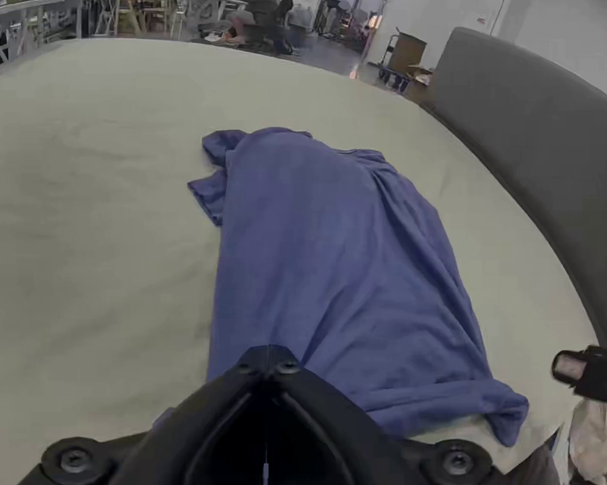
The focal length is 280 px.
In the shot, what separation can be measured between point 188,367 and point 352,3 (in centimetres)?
768.2

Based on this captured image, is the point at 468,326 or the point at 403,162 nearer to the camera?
the point at 468,326

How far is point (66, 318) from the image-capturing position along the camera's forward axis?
0.544ft

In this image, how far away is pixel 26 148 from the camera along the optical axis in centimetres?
25.5

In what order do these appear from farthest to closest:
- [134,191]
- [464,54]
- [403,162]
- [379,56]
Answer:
[379,56], [464,54], [403,162], [134,191]

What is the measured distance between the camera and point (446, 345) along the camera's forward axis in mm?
265

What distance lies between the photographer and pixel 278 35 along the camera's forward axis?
11.559ft

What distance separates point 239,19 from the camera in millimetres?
2946

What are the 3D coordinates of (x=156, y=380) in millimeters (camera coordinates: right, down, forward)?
(-105, 106, 170)

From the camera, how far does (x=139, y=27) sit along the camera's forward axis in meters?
3.064

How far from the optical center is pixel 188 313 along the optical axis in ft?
0.707

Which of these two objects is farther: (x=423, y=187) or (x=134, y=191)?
(x=423, y=187)

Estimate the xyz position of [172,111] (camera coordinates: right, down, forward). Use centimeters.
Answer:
(-23.9, -24.5, 43.4)

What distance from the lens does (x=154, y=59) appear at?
25.97 inches

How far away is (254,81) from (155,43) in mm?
618

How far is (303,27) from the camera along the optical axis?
4.564m

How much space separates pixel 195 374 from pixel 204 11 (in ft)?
11.035

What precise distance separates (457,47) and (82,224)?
1.569 metres

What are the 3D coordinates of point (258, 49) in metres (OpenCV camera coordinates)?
(-0.617, -3.029, 3.581)

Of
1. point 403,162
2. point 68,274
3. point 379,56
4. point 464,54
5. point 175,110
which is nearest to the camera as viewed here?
point 68,274

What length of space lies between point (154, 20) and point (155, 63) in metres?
4.858

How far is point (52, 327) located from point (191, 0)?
11.130ft

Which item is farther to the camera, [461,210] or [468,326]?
[461,210]
